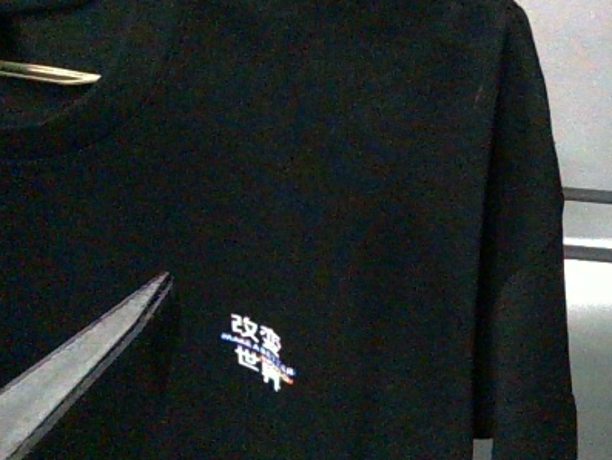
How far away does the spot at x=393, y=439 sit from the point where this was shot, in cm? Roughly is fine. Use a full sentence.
From the viewpoint of this photo, the spot at x=393, y=439 is 31 centimetres away.
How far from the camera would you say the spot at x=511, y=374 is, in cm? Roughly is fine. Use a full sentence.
From the lens, the spot at x=511, y=374 is about 28 centimetres away.
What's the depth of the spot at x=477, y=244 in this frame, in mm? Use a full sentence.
The camera sees the spot at x=477, y=244 at a depth of 262 millimetres.
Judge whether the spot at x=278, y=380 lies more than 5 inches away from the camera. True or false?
True
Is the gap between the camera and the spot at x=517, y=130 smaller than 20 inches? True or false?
True
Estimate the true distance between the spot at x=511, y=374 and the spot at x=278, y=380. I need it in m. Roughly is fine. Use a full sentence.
The estimated distance from the spot at x=278, y=380 to the spot at x=511, y=374 is 0.11 metres.
